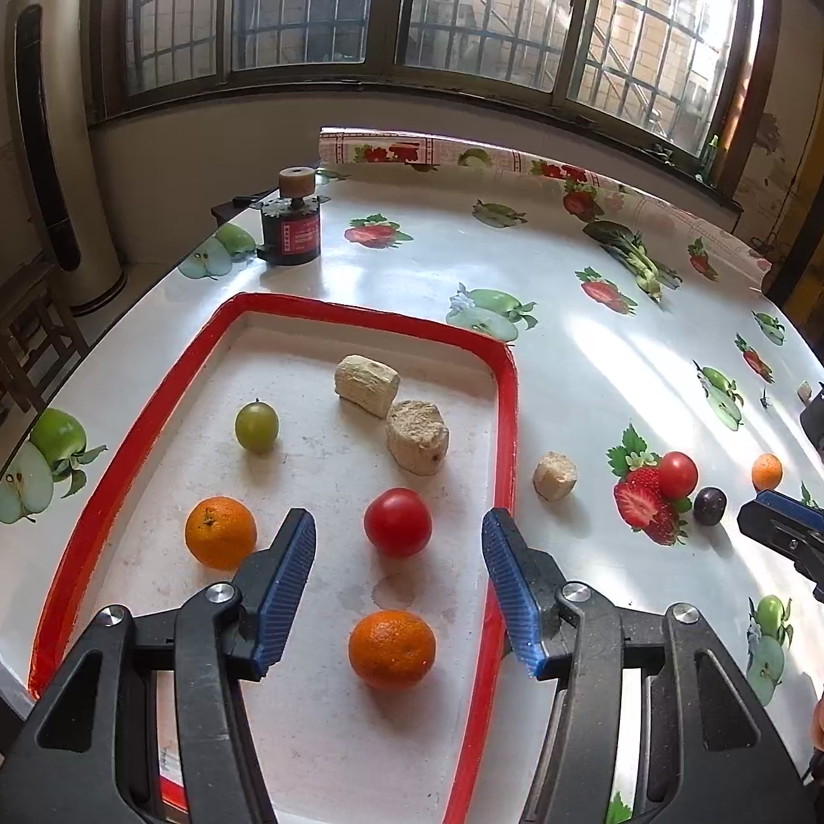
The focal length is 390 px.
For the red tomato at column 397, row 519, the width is 30 mm.
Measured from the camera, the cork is 288 mm away.
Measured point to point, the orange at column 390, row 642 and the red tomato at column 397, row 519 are 56 mm apart.
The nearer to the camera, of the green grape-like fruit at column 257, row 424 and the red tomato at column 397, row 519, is the red tomato.
